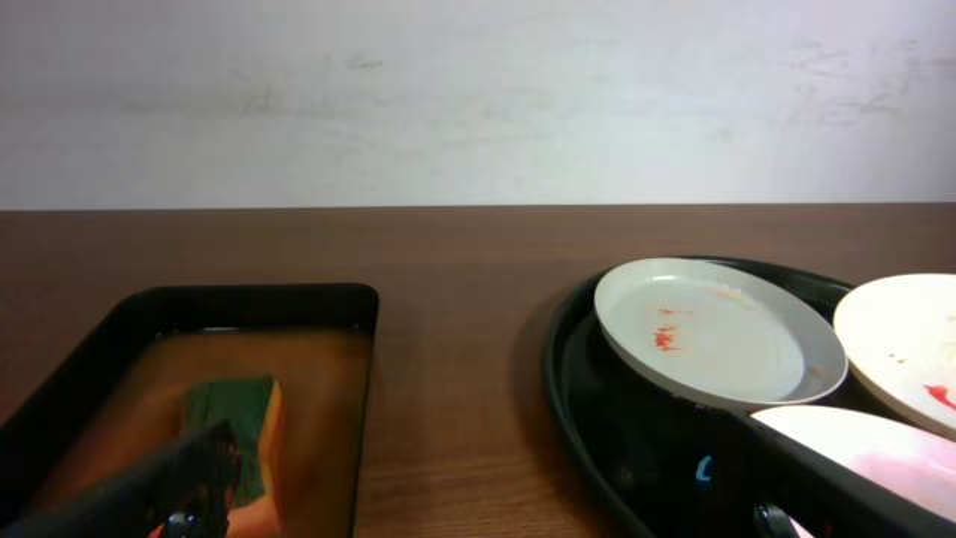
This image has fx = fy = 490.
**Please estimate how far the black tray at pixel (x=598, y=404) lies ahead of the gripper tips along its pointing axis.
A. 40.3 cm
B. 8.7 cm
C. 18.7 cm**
C. 18.7 cm

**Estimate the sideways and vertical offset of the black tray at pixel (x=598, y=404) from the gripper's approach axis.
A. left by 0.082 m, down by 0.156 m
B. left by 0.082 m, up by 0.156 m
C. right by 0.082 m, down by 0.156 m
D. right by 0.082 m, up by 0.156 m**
C. right by 0.082 m, down by 0.156 m

